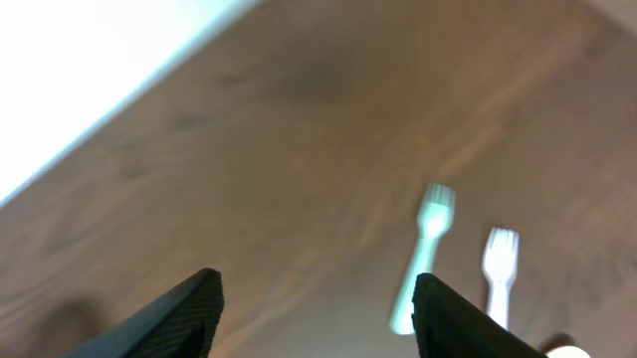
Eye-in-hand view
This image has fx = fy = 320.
| the white fork at (499, 260) depth along approach from the gripper tips (inches) | 8 |
| left/right shift for the white fork at (499, 260) (inches; use signs: + is right) | 7 |
